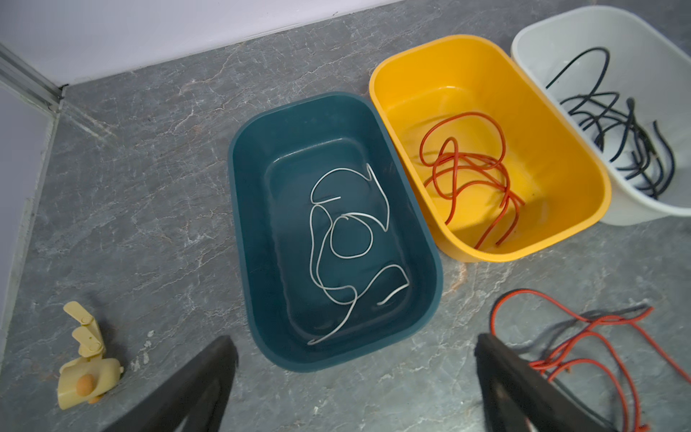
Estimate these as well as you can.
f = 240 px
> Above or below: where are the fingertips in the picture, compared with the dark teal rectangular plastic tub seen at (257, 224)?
below
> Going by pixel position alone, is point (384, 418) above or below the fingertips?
below
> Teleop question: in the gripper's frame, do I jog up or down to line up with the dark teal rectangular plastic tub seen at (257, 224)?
down
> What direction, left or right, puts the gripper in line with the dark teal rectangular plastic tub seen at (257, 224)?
left
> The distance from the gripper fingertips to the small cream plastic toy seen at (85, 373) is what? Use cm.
28.6
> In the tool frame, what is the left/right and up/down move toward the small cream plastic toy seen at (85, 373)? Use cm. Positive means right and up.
[-24.0, -13.4]
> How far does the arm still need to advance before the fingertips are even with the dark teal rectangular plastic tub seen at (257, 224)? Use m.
0.167
